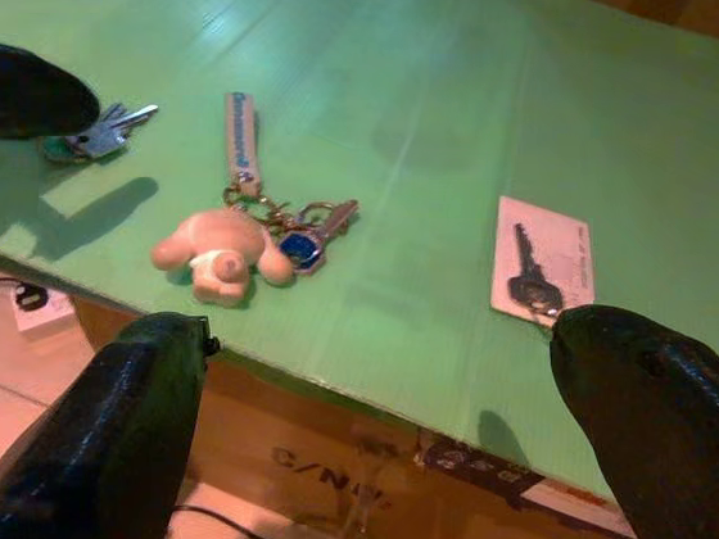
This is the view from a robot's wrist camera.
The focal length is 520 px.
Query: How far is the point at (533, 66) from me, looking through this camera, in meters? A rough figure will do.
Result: 0.39 m
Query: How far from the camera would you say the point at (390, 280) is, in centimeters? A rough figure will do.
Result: 24 cm
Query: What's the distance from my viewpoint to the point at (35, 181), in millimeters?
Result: 231 mm
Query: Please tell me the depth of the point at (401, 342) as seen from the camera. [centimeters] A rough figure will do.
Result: 22 cm
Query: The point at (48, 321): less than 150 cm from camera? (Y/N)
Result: Y
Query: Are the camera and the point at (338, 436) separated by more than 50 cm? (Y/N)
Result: N
